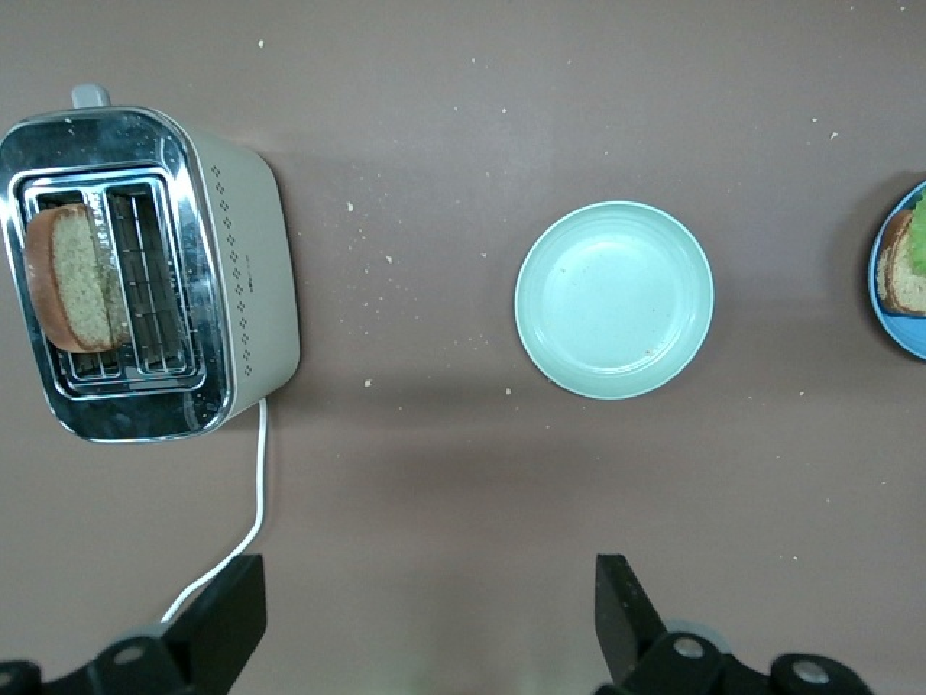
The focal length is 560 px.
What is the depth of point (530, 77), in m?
0.545
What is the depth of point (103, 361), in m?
0.422
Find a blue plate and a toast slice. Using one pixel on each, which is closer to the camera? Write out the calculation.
Blue plate: at (615, 285), depth ≈ 57.3 cm
Toast slice: at (75, 290), depth ≈ 38.0 cm
Depths: 38.0 < 57.3
Answer: toast slice
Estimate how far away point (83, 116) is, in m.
0.390
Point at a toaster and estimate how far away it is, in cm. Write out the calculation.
Pixel: (181, 201)
Edge pixels: (119, 106), (185, 437)
Apparent size = √((185 - 119)² + (437 - 106)²) = 338 px
Real size ≈ 24.3 cm
Depth = focal length · real size / apparent size = 560 · 24.3 / 338 = 40.3 cm
